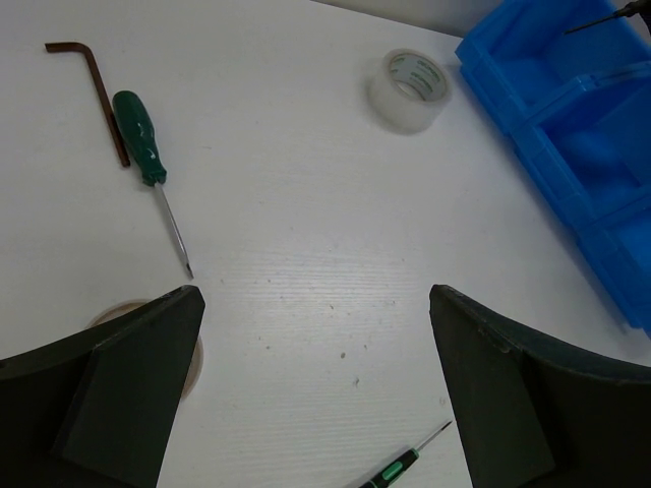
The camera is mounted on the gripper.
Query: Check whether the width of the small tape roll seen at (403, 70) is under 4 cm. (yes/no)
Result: no
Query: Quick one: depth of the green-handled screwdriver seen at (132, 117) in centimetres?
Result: 37 cm
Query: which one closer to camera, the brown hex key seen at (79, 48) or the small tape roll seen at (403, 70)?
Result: the brown hex key
